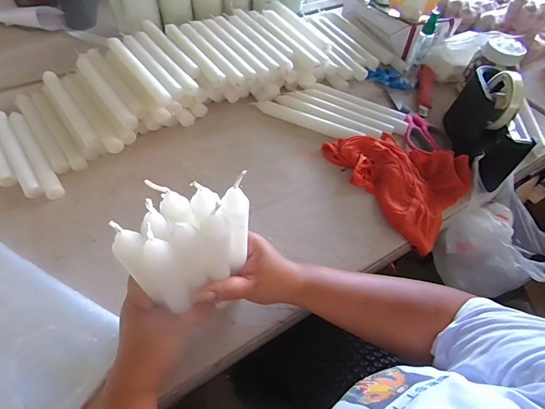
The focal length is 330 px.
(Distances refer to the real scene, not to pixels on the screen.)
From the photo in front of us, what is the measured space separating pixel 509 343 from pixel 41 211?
1.824 feet

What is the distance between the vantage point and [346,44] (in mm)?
692

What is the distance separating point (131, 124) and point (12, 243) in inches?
8.63

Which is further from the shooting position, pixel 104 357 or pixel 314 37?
pixel 314 37

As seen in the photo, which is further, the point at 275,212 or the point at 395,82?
the point at 395,82

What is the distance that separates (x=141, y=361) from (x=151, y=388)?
27 millimetres

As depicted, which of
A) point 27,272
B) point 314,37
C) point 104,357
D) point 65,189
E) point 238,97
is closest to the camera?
point 104,357

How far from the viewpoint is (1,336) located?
1.167ft

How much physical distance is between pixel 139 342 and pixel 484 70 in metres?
0.636

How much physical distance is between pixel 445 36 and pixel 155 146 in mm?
656

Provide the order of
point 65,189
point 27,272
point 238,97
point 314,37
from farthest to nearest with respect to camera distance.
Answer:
point 314,37, point 238,97, point 65,189, point 27,272

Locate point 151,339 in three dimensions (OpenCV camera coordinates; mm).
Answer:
(-110, 123, 304)

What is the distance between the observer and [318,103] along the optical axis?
1.978 feet

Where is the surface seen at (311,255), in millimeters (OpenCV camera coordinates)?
(53, 68, 447)

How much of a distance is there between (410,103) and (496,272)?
339 millimetres

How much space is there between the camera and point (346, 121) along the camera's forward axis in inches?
22.70

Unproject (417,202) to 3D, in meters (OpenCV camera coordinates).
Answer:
(0.212, -0.003, 0.488)

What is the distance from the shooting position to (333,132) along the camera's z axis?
572mm

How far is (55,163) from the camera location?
49.4 centimetres

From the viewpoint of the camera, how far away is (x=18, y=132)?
523 mm

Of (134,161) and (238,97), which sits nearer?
(134,161)

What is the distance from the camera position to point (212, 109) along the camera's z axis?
58.0cm

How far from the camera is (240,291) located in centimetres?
32.1
